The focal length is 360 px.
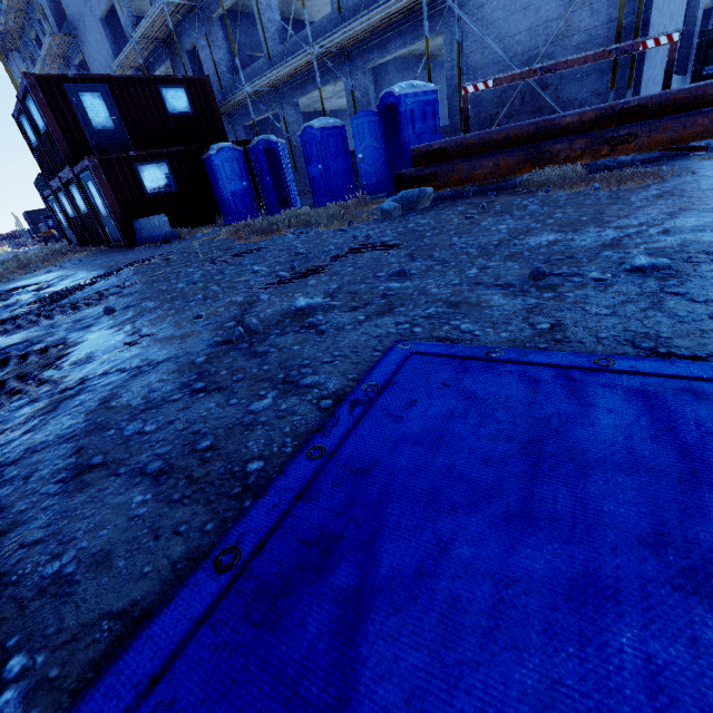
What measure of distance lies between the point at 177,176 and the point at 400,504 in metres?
14.2

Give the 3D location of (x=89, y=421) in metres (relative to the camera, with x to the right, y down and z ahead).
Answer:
(-1.29, 0.31, 1.72)

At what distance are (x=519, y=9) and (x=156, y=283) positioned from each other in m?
10.6

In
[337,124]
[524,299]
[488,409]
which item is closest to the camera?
[488,409]

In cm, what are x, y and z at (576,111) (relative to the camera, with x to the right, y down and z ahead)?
(395, -439, 640)

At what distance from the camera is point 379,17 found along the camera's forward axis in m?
9.71

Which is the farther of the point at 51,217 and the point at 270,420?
the point at 51,217

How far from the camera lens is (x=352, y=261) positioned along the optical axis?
3.73 metres

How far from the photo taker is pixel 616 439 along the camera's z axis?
1.00 metres

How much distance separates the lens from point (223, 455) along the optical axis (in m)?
1.31

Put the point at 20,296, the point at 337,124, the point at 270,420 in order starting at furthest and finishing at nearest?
the point at 337,124 → the point at 20,296 → the point at 270,420

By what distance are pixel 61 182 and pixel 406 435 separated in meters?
18.0

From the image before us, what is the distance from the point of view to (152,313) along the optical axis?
3.43 meters

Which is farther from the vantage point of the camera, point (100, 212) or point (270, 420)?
point (100, 212)

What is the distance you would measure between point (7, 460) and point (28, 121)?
17.8m

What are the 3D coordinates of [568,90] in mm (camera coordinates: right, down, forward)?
(5153, -6452, 8656)

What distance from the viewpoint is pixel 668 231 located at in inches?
104

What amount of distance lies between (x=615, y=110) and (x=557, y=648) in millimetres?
8465

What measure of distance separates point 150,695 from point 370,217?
21.5 ft

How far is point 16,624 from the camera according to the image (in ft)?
2.88

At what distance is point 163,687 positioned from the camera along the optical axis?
2.25 ft

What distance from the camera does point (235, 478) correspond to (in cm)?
119

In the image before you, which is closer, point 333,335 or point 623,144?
point 333,335
